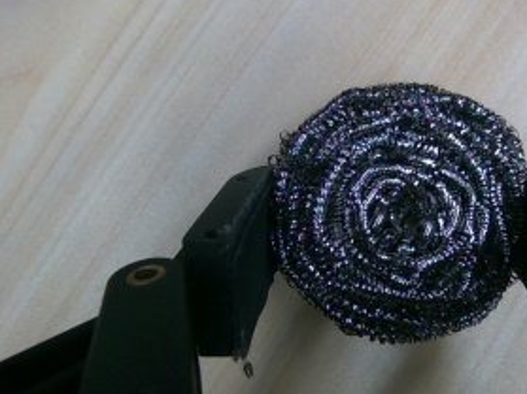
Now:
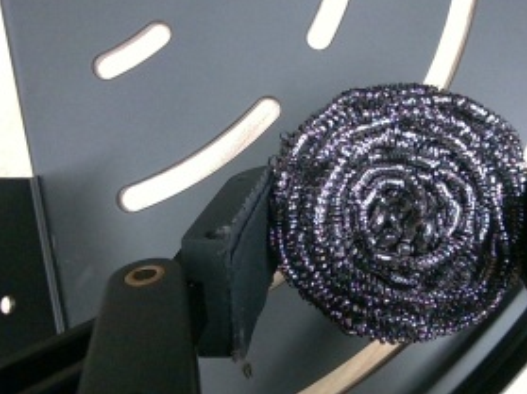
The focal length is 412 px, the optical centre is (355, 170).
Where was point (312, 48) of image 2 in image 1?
out of view
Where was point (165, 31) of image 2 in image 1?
out of view
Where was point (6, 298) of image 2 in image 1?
out of view
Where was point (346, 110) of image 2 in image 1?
moved
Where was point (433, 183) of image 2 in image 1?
moved
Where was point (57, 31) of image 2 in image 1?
out of view
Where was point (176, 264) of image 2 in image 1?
on the gripper
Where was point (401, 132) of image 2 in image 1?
moved
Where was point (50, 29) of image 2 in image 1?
out of view
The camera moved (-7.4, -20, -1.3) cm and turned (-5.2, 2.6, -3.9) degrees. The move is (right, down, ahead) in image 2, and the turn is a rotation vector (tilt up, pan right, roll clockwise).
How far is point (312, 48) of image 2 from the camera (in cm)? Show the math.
In image 1: out of view, so can't triangulate
Depth by eye ≈ 13.1 cm
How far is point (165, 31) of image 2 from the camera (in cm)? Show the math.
In image 1: out of view, so can't triangulate
Depth by eye ≈ 12.7 cm
